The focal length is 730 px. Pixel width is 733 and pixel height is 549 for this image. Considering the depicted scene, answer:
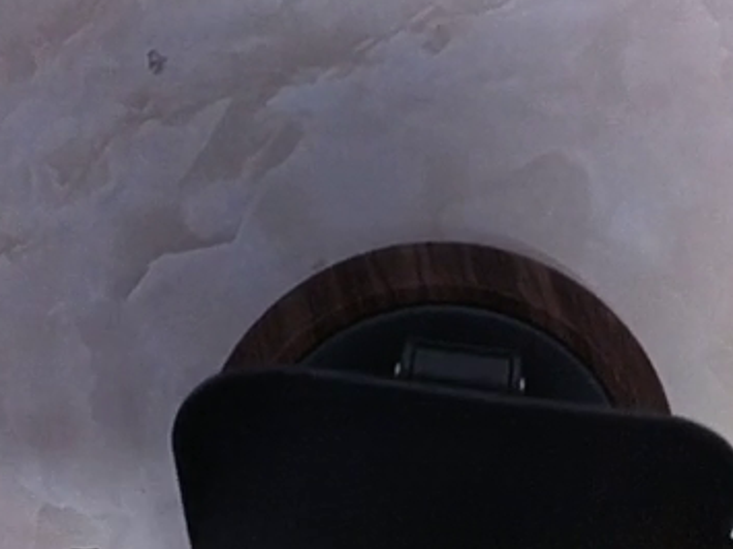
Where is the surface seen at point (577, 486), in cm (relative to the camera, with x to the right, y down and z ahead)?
(2.3, 2.3, 7.5)

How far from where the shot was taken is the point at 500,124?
0.457 feet

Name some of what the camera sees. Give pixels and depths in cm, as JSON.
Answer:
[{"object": "black back plate", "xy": [451, 543], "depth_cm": 8.3}]

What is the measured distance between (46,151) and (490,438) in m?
0.12

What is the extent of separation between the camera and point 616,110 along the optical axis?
0.452ft

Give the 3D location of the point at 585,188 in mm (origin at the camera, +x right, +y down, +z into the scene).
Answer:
(43, -17, 138)

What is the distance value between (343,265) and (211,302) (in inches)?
1.10

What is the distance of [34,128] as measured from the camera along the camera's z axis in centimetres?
14.7

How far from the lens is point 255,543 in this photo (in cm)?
9.0

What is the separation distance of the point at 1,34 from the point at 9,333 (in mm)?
68

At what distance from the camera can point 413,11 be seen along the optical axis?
5.55 inches

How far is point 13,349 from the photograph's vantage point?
0.479ft

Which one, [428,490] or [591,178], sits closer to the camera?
[428,490]

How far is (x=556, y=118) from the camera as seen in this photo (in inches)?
5.46

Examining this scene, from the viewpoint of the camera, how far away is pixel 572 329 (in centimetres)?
13.0

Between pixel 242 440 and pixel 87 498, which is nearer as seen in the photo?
pixel 242 440

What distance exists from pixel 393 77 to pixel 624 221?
0.05 meters
